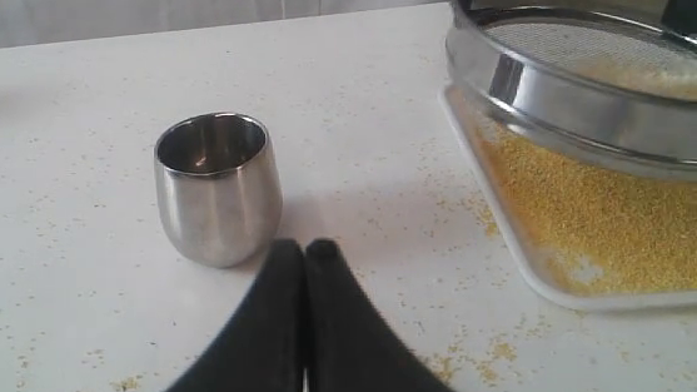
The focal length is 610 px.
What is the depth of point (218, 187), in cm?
33.3
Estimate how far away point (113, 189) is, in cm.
45.3
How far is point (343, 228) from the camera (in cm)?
39.9
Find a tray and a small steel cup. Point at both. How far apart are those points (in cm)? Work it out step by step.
Tray: pixel (547, 279), depth ≈ 35.2 cm
Small steel cup: pixel (215, 185), depth ≈ 33.2 cm
Offset across the image ≈ 19.4 cm
Depth offset = 35.2 − 33.2 = 2.0 cm
Distance = √(offset across the image² + depth offset²) = √(19.4² + 2.0²) = 19.5 cm
